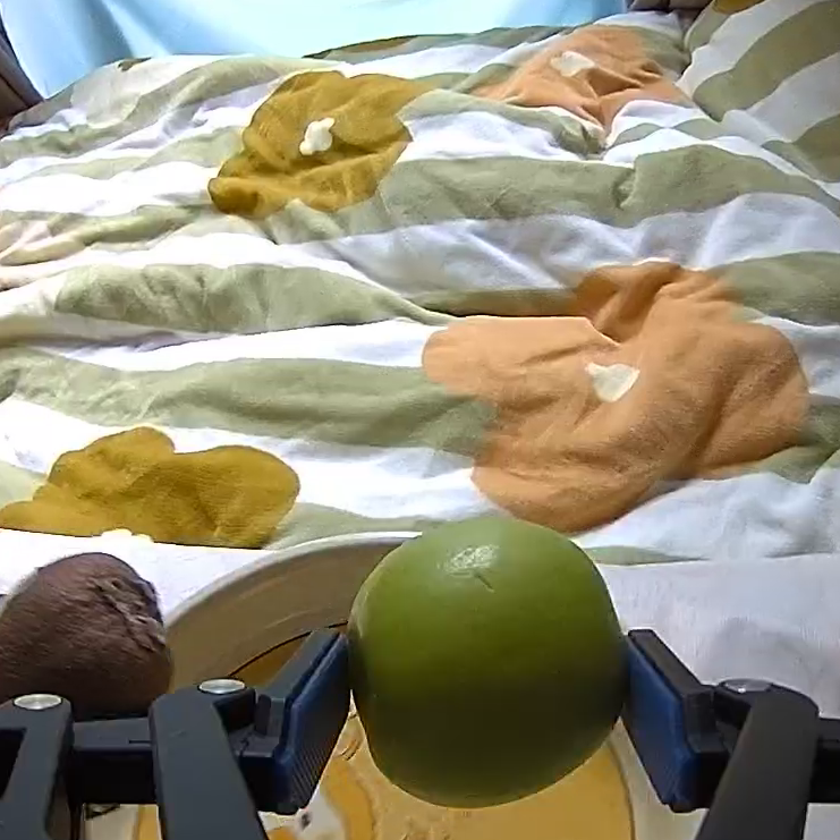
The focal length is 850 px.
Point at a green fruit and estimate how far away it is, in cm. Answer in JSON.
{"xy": [486, 638], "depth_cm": 12.1}
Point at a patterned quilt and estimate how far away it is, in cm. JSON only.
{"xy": [726, 280], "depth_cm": 64.5}
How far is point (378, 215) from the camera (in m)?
0.769
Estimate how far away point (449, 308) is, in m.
0.709
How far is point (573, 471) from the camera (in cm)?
56.6
